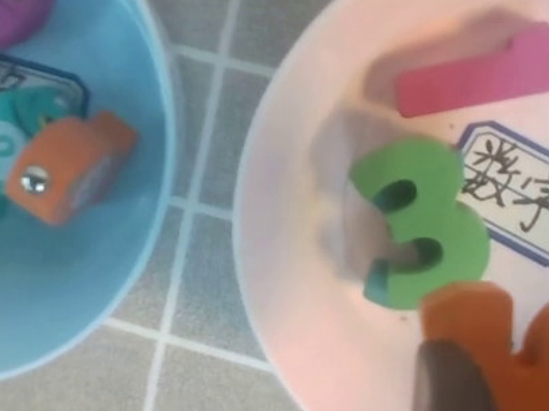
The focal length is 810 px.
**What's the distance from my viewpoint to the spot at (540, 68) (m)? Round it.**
~0.19 meters.

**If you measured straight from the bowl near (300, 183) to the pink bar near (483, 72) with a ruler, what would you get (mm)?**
~50 millimeters.

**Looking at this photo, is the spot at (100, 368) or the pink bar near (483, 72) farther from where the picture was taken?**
The spot at (100, 368).

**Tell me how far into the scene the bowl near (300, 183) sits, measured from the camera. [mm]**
~202 millimeters.

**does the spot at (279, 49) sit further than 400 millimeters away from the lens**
Nope.

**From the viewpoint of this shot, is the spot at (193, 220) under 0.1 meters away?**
Nope.

